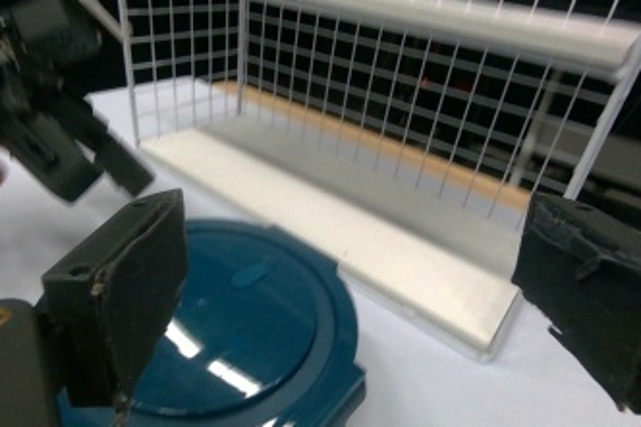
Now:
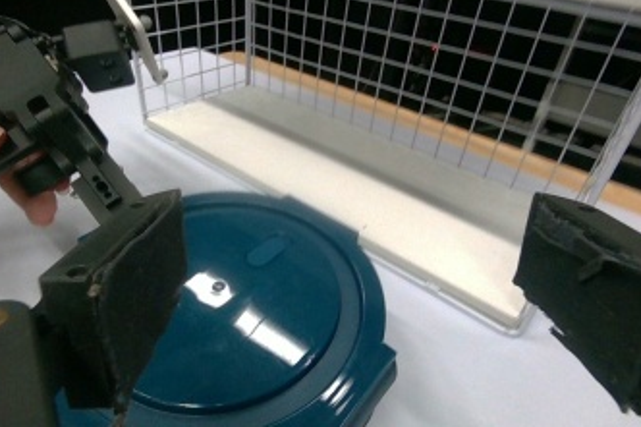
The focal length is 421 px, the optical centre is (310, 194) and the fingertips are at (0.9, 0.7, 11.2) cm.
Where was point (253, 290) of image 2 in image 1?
[234, 310]
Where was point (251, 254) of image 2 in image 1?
[235, 276]
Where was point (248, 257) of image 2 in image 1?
[231, 280]
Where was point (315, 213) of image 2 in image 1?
[297, 239]
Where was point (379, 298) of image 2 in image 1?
[353, 320]
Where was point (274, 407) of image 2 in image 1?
[246, 417]
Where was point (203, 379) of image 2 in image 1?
[183, 388]
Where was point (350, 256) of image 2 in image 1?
[327, 280]
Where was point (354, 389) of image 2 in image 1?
[323, 404]
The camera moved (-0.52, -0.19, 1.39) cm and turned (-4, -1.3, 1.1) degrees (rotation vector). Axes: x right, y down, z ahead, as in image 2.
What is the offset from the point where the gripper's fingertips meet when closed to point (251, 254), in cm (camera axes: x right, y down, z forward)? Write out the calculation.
Same point in image 1: (235, 276)
Lens distortion: small
With the camera's turn undone = (235, 276) rotated by (4, 1.3, -1.1) degrees = (247, 247)
Shift in y = 247 - 254 = -7 px, too small to triangulate
Depth by eye ≈ 20.6 cm
Right of the camera = (x - centre x) · depth / focal length = (251 - 310) · 20.6 / 421 = -2.9 cm
Down from the camera = (y - centre y) · depth / focal length = (254 - 194) · 20.6 / 421 = 2.9 cm
Offset = (right, down, depth) - fingertips = (-2.9, 2.9, 20.6) - (0.9, 0.7, 11.2) = (-3.8, 2.2, 9.4) cm
Between the fingers? no
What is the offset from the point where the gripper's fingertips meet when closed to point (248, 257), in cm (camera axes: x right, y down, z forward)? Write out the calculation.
Same point in image 1: (231, 280)
Lens distortion: small
With the camera's turn undone = (231, 280) rotated by (4, 1.3, -1.1) degrees = (243, 251)
Shift in y = 251 - 257 = -6 px, too small to triangulate
Depth by eye ≈ 20.4 cm
Right of the camera = (x - centre x) · depth / focal length = (248 - 310) · 20.4 / 421 = -3.0 cm
Down from the camera = (y - centre y) · depth / focal length = (257 - 194) · 20.4 / 421 = 3.1 cm
Offset = (right, down, depth) - fingertips = (-3.0, 3.1, 20.4) - (0.9, 0.7, 11.2) = (-3.9, 2.4, 9.2) cm
Between the fingers? no
